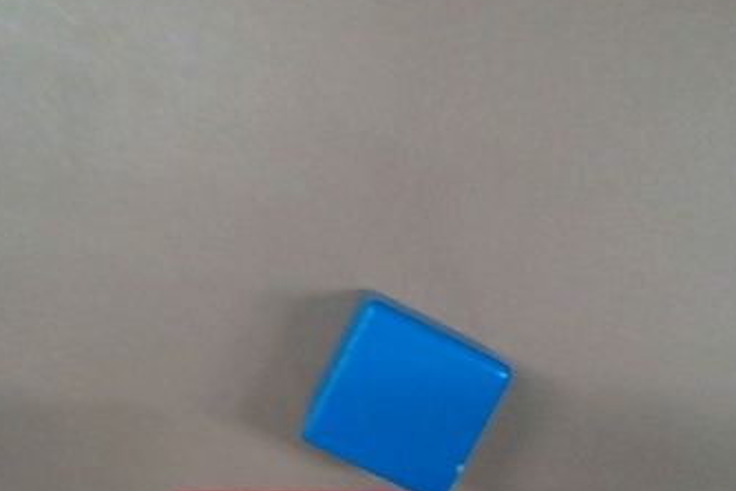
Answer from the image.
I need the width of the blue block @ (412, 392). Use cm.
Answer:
5.1 cm.
